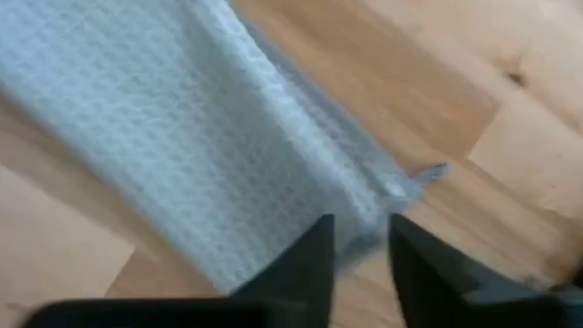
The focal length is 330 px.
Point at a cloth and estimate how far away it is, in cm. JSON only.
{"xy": [139, 71], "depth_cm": 15.9}
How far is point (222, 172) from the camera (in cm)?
16.6
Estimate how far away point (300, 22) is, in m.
0.163
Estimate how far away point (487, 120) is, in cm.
17.2
